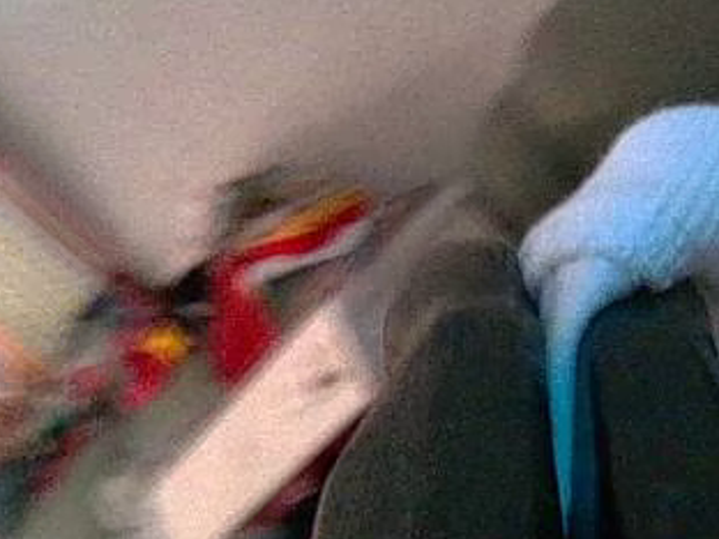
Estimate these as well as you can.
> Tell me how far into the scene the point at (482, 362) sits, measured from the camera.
0.070 m
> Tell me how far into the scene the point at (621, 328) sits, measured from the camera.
0.072 m
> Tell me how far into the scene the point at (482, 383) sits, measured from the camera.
0.068 m
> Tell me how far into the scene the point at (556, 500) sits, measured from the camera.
0.064 m
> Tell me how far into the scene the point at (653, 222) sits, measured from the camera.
0.078 m
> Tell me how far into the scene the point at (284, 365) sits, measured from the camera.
0.888 m
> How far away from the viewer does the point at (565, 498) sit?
0.070 m
